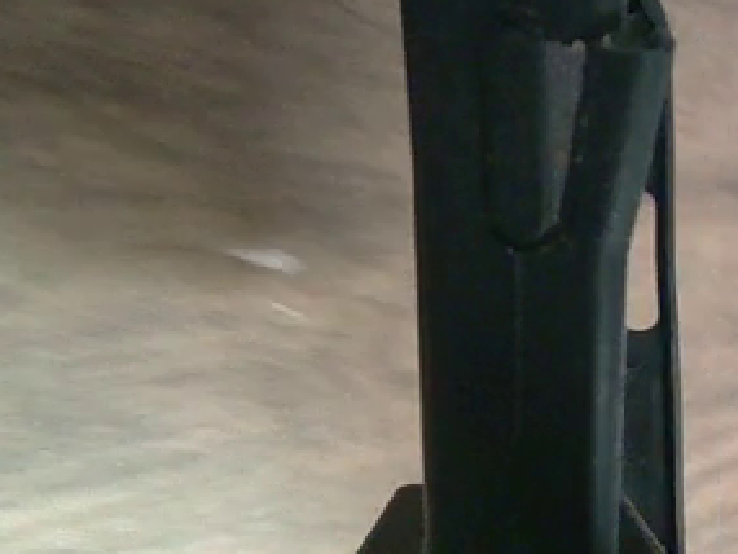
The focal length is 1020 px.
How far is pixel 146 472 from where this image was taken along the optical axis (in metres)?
0.154

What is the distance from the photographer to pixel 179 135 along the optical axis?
14.6 cm

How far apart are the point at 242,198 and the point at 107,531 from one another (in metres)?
0.051

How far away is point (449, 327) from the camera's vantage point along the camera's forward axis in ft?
0.189

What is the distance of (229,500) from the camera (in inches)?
6.45

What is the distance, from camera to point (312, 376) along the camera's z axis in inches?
6.58

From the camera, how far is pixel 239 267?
15.6 centimetres

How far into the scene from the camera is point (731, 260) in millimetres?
227

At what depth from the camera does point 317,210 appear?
0.161 metres

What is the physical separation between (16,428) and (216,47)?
0.058 m

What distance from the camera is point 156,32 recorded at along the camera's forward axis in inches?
5.53

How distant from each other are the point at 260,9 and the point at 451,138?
0.101 m

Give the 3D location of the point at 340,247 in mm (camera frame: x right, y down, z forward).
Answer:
(-4, -5, 165)

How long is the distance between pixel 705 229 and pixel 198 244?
0.120 meters

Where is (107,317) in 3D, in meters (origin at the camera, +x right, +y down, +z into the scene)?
(-0.035, 0.005, 0.146)

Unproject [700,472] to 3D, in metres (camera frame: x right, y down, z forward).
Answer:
(0.078, 0.046, 0.236)
